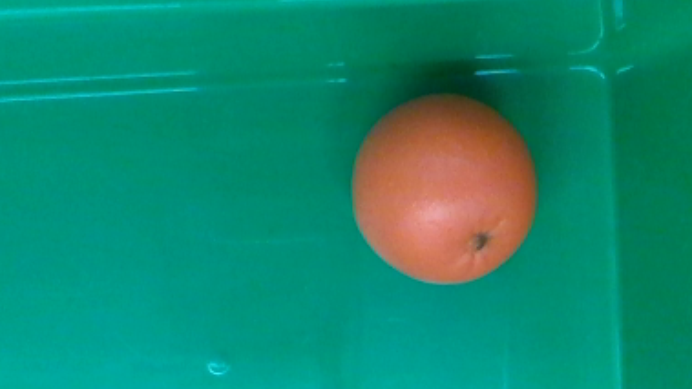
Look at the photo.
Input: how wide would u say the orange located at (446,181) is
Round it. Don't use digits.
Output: seven centimetres
